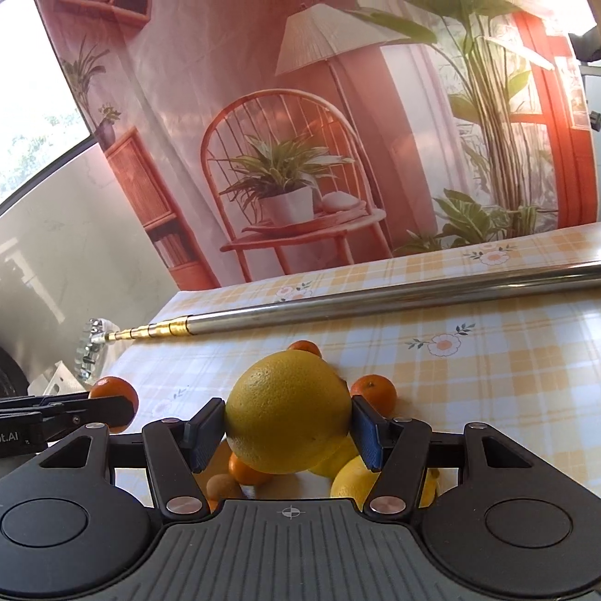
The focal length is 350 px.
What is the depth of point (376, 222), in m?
0.743
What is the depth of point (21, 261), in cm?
110.5
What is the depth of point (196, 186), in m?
0.847
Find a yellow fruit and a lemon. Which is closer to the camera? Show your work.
Yellow fruit: pixel (288, 407), depth ≈ 12.0 cm
Lemon: pixel (355, 481), depth ≈ 17.0 cm
Depths: 12.0 < 17.0
Closer: yellow fruit
